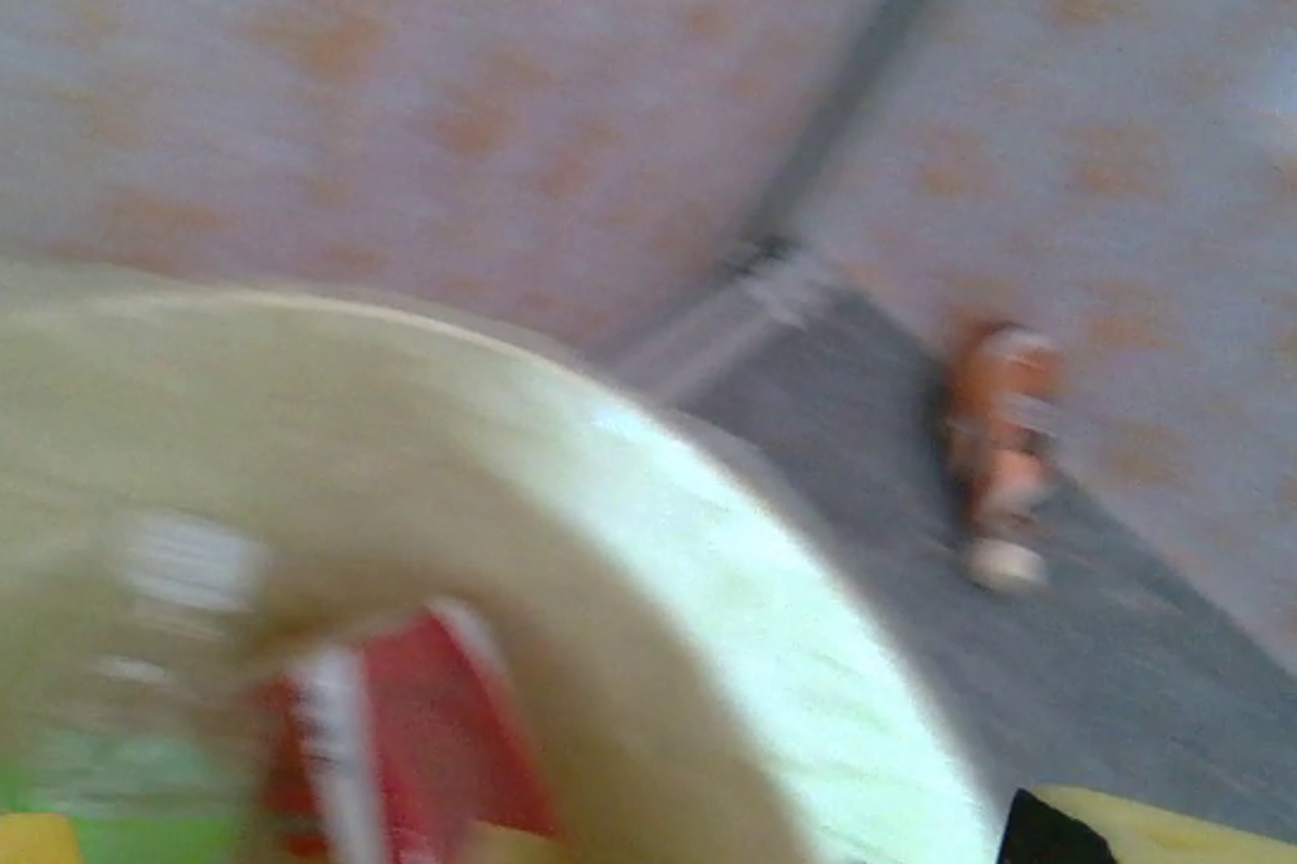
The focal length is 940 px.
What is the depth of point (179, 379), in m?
0.194
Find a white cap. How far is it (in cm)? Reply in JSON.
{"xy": [189, 560], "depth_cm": 22.3}
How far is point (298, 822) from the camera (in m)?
0.242
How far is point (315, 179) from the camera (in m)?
0.313
